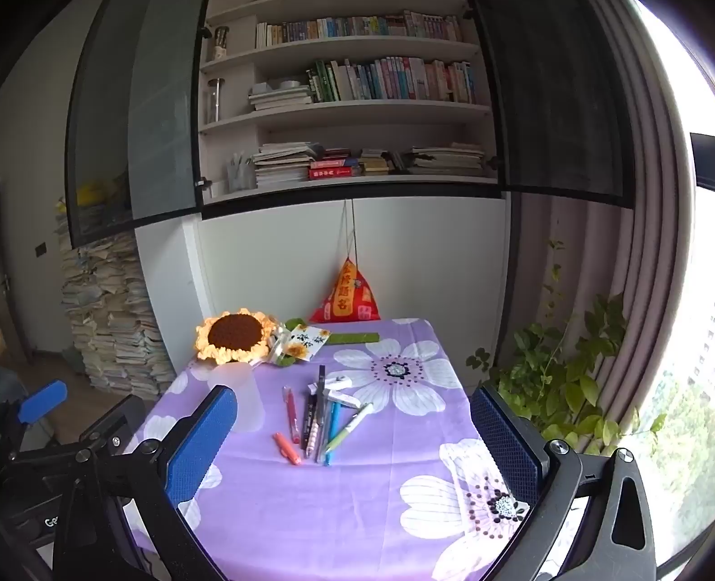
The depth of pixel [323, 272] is 88.8 centimeters.
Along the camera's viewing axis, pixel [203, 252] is 84.6 centimeters out.
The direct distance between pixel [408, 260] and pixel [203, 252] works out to 69.0 centimeters.
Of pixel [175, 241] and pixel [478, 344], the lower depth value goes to pixel [175, 241].
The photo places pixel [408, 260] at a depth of 88.5 centimeters.
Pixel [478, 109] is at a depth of 74.0 centimeters.
